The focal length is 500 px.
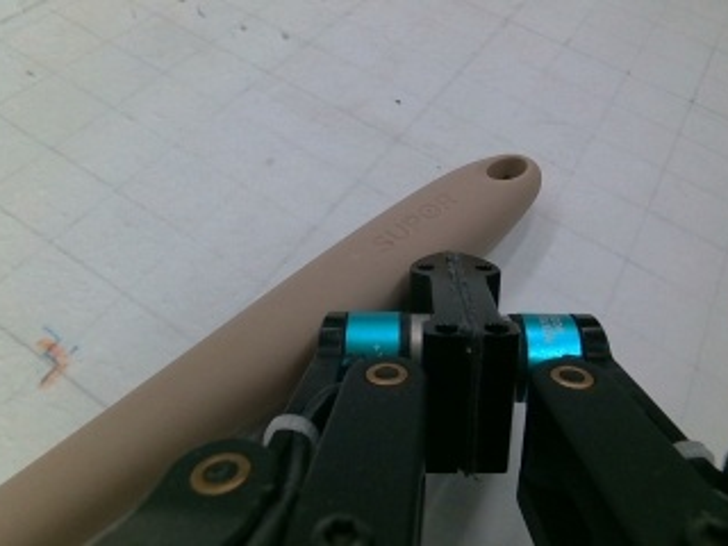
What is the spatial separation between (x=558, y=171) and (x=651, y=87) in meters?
0.061

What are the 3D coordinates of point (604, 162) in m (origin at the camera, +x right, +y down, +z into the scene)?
(0.073, -0.034, 0.145)

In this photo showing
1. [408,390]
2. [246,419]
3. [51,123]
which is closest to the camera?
[408,390]

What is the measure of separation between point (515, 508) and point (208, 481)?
66 mm

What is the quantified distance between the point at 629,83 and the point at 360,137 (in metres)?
0.100

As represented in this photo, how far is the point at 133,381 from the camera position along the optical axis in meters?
0.105

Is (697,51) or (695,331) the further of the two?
(697,51)

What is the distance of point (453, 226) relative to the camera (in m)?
0.101

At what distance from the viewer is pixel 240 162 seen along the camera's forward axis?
0.137m

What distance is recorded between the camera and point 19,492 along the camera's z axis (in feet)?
0.247

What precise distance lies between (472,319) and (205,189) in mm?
86

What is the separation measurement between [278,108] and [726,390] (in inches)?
5.51

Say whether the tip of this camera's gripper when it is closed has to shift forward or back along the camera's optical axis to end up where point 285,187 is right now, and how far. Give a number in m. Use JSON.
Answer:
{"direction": "forward", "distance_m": 0.021}

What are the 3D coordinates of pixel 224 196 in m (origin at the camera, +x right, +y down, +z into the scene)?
(-0.036, -0.020, 0.131)

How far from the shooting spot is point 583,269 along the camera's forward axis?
0.407ft

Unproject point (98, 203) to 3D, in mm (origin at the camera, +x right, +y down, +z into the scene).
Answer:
(-66, -17, 128)

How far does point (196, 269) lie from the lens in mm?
119

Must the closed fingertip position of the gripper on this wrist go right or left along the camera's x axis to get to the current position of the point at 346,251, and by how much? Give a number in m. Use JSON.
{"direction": "left", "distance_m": 0.022}

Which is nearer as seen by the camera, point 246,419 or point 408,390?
point 408,390

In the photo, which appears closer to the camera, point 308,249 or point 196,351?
point 196,351

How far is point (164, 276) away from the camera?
4.64 inches

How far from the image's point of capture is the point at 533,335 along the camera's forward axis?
0.246 ft

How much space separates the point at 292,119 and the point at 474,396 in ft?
0.345

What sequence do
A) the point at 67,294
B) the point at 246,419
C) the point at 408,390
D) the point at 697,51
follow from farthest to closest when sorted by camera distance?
the point at 697,51
the point at 67,294
the point at 246,419
the point at 408,390

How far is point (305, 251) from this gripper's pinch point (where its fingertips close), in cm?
3.7

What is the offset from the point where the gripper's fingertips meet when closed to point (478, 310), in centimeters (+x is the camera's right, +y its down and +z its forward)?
(-0.1, -0.2, -3.6)

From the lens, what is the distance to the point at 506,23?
0.180 metres
